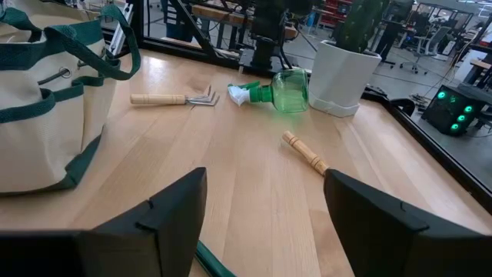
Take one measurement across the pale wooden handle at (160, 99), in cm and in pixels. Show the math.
Real size: about 9.1 cm
Opposite edges: (131, 99), (185, 100)
Apparent size = sqrt((185 - 131)^2 + (100 - 99)^2) = 54 px
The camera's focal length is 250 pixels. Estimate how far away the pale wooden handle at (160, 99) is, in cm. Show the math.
Depth = focal length * real size / apparent size = 250 * 9.1 / 54 = 42.1 cm
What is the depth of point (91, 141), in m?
0.291
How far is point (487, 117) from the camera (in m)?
2.903
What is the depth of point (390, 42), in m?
3.908
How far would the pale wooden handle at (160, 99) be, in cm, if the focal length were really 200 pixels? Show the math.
Depth = focal length * real size / apparent size = 200 * 9.1 / 54 = 33.7 cm
